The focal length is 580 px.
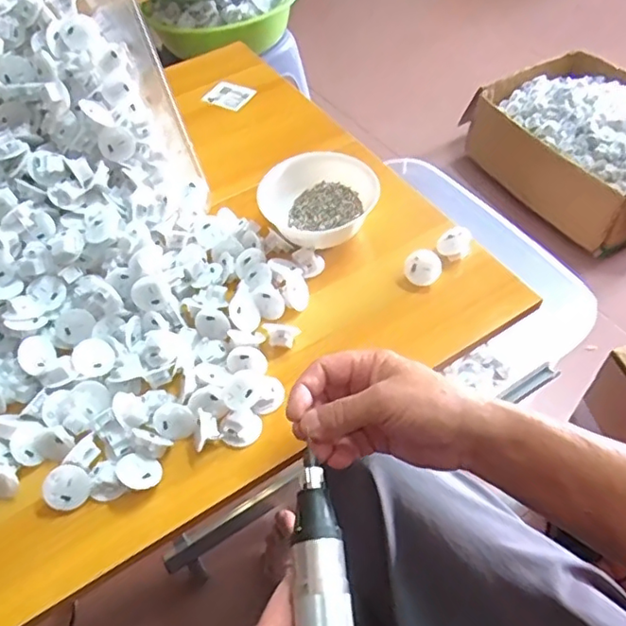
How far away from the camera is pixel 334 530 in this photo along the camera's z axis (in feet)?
1.15

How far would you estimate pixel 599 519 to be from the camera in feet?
1.18

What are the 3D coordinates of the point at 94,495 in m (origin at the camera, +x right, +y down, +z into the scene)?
(-0.165, 0.138, 0.442)

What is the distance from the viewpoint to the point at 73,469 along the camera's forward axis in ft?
1.44

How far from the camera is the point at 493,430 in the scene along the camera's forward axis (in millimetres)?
371

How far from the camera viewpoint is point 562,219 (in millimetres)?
1125

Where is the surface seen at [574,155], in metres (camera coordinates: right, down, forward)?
(0.491, -0.296, 1.098)

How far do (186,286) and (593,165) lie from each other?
2.884 ft

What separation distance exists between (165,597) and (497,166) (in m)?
1.00

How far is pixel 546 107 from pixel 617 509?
3.269 feet

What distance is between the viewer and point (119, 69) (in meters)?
0.54

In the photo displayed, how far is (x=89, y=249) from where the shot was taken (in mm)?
522

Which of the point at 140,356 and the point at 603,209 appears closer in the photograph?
the point at 140,356

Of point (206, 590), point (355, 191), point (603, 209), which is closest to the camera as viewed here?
point (355, 191)

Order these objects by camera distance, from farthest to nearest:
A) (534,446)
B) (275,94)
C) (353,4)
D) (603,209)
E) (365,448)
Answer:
(353,4) > (603,209) > (275,94) > (365,448) > (534,446)

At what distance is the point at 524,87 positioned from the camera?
1.23 m

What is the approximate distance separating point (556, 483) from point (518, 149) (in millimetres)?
931

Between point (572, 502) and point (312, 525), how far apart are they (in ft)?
0.54

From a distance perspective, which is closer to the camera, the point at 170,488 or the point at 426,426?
the point at 426,426

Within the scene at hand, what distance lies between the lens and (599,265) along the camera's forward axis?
109.2 cm

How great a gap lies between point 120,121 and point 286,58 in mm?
732

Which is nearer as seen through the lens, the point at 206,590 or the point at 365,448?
the point at 365,448

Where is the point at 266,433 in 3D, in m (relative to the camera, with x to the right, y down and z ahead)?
(-0.038, 0.097, 0.470)
